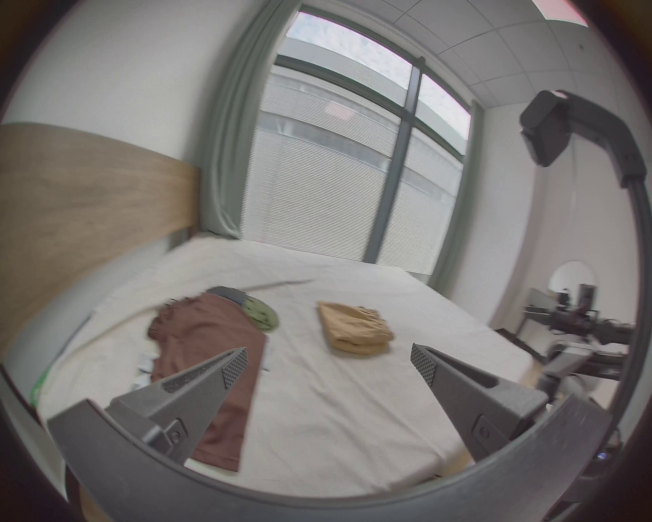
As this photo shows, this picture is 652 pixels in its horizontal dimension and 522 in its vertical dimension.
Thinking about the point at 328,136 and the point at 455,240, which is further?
the point at 455,240

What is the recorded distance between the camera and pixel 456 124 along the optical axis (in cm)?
158.5

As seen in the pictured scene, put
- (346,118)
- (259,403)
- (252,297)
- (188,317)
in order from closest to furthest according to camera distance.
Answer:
(259,403) → (188,317) → (252,297) → (346,118)

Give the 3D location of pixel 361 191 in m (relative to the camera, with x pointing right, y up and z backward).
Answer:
(0.337, 0.662, -1.586)

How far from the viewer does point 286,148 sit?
1.255 meters

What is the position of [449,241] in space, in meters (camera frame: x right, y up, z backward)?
(1.493, 0.244, -1.849)

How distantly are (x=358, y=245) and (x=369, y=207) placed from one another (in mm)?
393

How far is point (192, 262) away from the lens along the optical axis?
705 millimetres

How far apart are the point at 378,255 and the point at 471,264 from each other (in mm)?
1163

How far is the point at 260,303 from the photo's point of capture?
0.561 m

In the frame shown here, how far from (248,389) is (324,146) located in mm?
1640

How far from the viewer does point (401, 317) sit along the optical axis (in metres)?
0.780

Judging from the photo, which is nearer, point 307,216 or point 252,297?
point 252,297

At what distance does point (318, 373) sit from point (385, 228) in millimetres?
1540

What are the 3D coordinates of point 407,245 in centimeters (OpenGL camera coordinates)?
(90.9, 18.5, -185.7)

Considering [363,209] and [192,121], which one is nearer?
[192,121]

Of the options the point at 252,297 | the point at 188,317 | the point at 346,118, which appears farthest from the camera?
the point at 346,118

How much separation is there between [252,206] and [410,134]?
1651mm

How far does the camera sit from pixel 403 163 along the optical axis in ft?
4.921

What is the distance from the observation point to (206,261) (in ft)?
2.523

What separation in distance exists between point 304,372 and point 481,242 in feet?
7.322

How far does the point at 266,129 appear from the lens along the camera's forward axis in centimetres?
115.6

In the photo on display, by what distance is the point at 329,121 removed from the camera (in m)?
1.288
